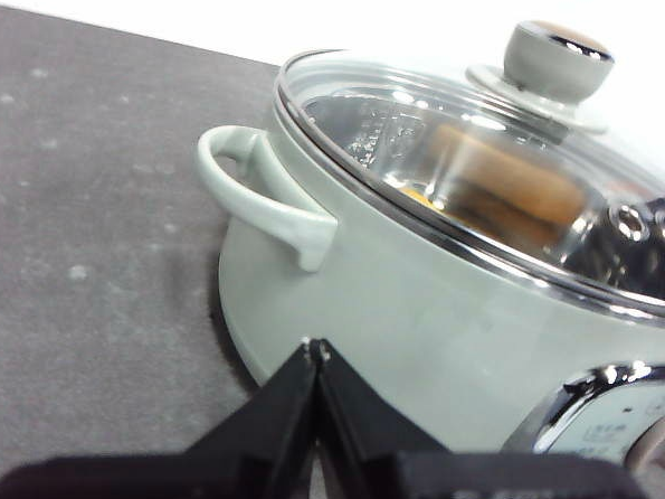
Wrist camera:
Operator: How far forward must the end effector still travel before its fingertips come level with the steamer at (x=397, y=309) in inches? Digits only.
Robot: 2.0
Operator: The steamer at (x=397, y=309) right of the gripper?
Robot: Yes.
